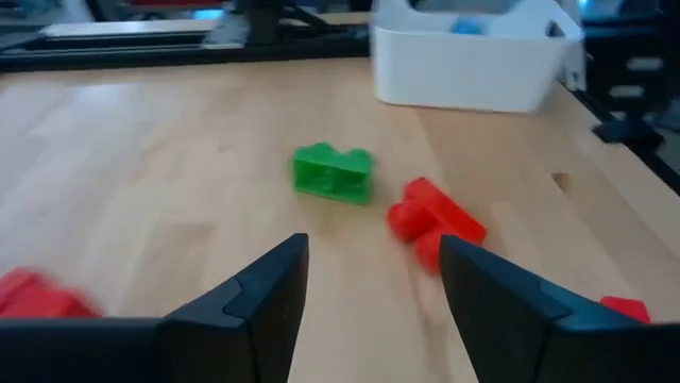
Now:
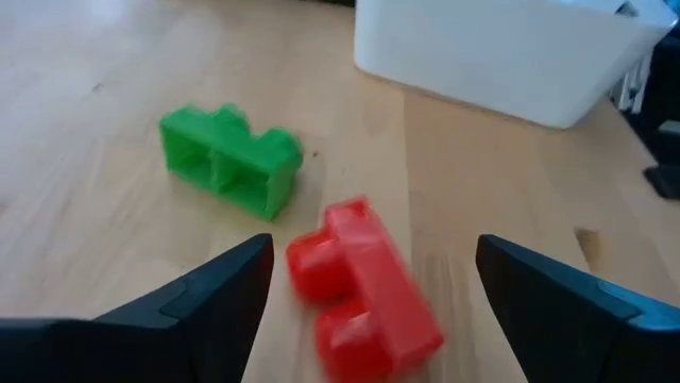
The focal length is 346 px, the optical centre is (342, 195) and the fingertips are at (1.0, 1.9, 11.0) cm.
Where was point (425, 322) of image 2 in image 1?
[476, 226]
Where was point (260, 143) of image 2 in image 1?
[352, 158]
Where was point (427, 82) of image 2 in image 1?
[431, 101]
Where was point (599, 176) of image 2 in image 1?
[562, 137]
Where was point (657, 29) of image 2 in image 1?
[569, 42]
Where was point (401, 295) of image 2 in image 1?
[460, 216]
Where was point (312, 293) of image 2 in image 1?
[410, 232]
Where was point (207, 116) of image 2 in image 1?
[313, 150]
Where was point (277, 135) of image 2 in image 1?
[359, 152]
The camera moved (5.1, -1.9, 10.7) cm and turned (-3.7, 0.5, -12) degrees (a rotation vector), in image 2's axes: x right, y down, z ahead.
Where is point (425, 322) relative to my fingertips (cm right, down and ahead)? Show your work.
Same point in image 1: (476, 226)
Lens distortion: small
Corrected for the turn = (476, 226) rotated by (3.7, -0.5, 12) degrees = (465, 230)
Disparity in y = 230 - 322 = -92 px
Pixels from centre = 230 - 195 = 35 px
Depth = (focal length * move down - pixels from centre * move ahead) / disparity = (346 * (-1.9) - 35 * 10.7) / (-92) = (-657.4 - 374.5) / (-92) = -1031.9 / (-92) = 11.2 cm
Right of the camera = (x - centre x) * depth / focal length = (425 - 342) * 11.2 / 346 = 2.7 cm
Down from the camera = (y - centre y) * depth / focal length = (322 - 195) * 11.2 / 346 = 4.1 cm
From the fingertips = (right, down, depth) - fingertips = (2.7, 4.1, 11.2) - (1.0, 1.9, 11.0) = (1.7, 2.2, 0.2) cm
Between the fingers? no
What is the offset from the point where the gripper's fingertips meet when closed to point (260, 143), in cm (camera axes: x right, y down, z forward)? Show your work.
Same point in image 1: (352, 158)
Lens distortion: small
Corrected for the turn = (352, 158) rotated by (3.7, -0.5, 12) degrees = (359, 138)
Disparity in x = 359 - 260 = 99 px
Pixels from centre = 359 - 342 = 17 px
Depth = (focal length * move right - pixels from centre * move ahead) / disparity = (346 * 5.1 - 17 * 10.7) / 99 = (1764.6 - 181.9) / 99 = 1582.7 / 99 = 16.0 cm
Right of the camera = (x - centre x) * depth / focal length = (260 - 342) * 16.0 / 346 = -3.8 cm
Down from the camera = (y - centre y) * depth / focal length = (143 - 195) * 16.0 / 346 = -2.4 cm
From the fingertips = (right, down, depth) - fingertips = (-3.8, -2.4, 16.0) - (1.0, 1.9, 11.0) = (-4.8, -4.3, 5.0) cm
Between the fingers? no
